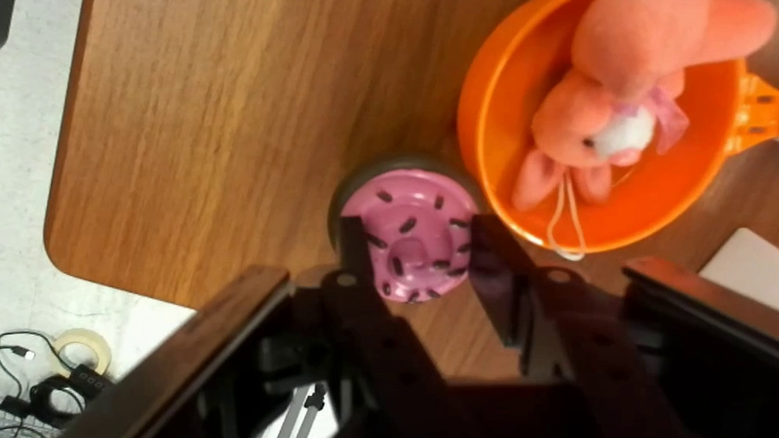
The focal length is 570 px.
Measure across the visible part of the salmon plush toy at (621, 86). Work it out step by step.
Physical size: about 4.5 cm
Endpoints: (572, 42), (678, 138)
Size in pixels = sqrt((678 - 572)^2 + (138 - 42)^2) = 143 px
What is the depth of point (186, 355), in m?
0.097
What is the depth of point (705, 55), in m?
0.155
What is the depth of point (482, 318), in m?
0.113
